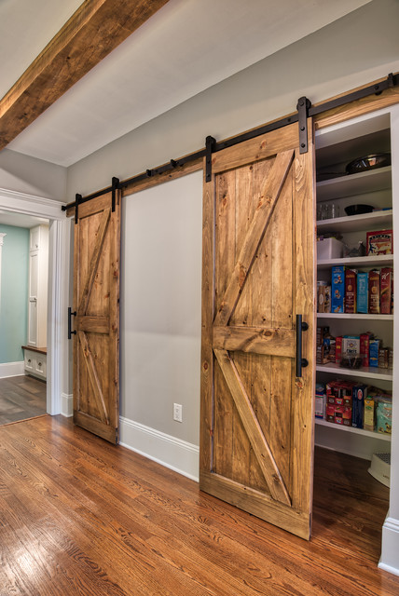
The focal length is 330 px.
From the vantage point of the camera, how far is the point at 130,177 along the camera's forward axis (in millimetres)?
2855

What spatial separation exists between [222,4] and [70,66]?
0.91 metres

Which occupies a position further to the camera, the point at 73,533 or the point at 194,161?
the point at 194,161

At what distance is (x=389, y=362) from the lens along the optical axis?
2.33 metres

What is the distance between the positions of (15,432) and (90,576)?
2.02 m

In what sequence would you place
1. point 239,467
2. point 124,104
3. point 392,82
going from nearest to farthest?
point 392,82 → point 239,467 → point 124,104

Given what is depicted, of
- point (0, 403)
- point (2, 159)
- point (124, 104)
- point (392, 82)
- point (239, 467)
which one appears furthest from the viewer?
point (0, 403)

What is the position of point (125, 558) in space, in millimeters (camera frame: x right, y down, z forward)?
(-354, 1245, 1593)

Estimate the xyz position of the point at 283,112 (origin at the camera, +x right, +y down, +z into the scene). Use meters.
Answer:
(0.48, -1.06, 1.90)

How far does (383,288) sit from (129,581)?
2209 millimetres

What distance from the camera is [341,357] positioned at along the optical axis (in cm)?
256

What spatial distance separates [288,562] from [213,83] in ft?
9.19

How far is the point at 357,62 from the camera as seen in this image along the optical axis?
1.64 metres

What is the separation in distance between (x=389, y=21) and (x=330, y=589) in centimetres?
256

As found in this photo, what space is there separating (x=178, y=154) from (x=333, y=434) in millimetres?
2613

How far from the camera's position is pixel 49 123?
286cm

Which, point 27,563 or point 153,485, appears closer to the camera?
point 27,563

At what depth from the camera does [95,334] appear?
10.4 ft

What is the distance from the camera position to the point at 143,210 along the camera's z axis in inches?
108

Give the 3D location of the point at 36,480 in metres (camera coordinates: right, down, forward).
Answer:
(-1.11, 1.25, 2.27)

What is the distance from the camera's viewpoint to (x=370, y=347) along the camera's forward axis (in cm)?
241

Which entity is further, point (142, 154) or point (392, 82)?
point (142, 154)

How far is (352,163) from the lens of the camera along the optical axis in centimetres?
235
